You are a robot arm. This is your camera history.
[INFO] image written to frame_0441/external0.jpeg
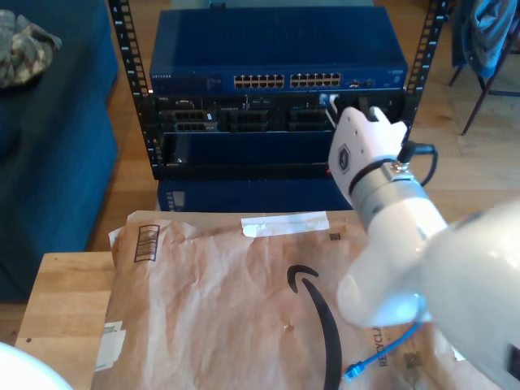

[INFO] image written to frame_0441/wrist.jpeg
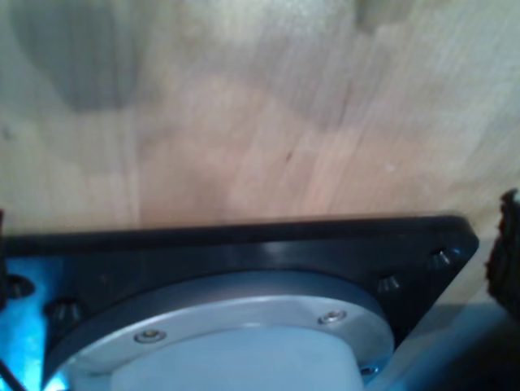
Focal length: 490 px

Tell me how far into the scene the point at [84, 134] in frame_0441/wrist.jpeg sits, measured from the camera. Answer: 10.1 cm
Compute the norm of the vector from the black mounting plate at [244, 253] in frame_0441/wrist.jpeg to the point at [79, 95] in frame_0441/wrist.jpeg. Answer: 6.1 cm
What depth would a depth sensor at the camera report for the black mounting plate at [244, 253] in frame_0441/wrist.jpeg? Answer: 13.4 cm
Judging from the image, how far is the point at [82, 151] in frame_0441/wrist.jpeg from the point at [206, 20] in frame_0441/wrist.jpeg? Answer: 3.9 cm
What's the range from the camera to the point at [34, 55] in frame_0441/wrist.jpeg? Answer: 8.6 cm
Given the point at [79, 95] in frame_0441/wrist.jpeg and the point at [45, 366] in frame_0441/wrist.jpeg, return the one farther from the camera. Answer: the point at [45, 366] in frame_0441/wrist.jpeg
